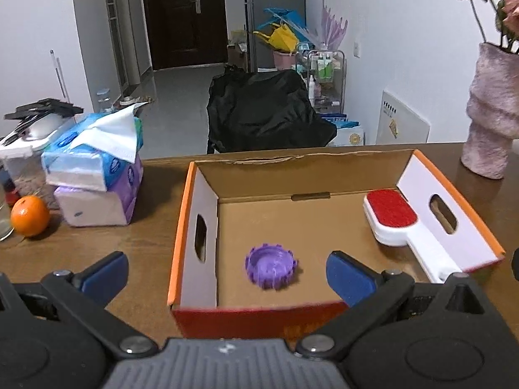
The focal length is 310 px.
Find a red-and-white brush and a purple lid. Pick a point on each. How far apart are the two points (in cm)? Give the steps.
Red-and-white brush: at (394, 223), depth ≈ 29.8 cm
Purple lid: at (270, 264), depth ≈ 32.1 cm
Gap across the image ≈ 14.1 cm
Depth gap = 32.1 - 29.8 = 2.3 cm
Straight-line distance = sqrt(gap across the image^2 + depth gap^2) = sqrt(14.1^2 + 2.3^2) = 14.3 cm
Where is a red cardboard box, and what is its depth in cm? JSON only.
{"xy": [302, 203], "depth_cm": 43.1}
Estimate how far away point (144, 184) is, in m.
0.502
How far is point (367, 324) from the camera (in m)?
0.065
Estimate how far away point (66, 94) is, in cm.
241.8
